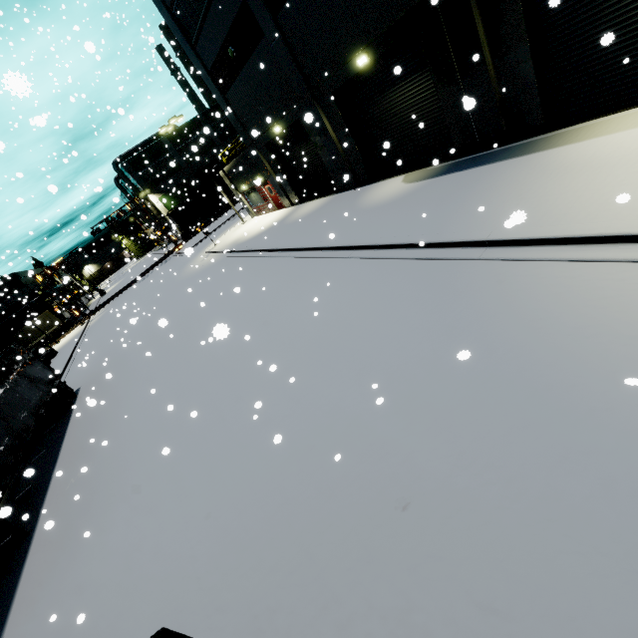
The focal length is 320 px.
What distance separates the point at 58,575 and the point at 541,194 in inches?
549

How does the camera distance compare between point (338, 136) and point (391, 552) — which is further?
point (338, 136)

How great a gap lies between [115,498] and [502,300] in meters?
10.2

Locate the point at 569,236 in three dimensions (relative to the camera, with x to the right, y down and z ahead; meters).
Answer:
(4.64, -1.52, 5.90)

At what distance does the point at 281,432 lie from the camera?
21.7 feet

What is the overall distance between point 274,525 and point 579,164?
997 centimetres

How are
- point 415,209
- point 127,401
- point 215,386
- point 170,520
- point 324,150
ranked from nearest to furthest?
point 170,520, point 215,386, point 415,209, point 127,401, point 324,150

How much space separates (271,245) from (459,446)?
613 inches

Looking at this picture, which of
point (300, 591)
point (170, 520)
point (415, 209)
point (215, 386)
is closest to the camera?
point (300, 591)

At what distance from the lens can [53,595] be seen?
22.0ft

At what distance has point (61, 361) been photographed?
2959 centimetres

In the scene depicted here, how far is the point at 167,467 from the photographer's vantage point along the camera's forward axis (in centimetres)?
792

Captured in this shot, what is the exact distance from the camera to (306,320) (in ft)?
31.8

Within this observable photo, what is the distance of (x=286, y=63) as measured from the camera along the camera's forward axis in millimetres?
14719

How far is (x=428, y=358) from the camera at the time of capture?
593cm

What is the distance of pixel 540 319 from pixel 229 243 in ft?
83.1

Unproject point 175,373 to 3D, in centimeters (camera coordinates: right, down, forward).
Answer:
(-554, 210, 1235)

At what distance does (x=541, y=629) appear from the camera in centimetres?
285

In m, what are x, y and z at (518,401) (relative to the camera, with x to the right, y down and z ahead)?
(2.78, 1.15, 4.44)

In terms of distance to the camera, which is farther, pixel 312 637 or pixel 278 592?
pixel 278 592

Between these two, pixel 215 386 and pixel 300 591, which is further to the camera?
pixel 215 386

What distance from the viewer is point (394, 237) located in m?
9.95

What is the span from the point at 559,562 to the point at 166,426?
31.1ft
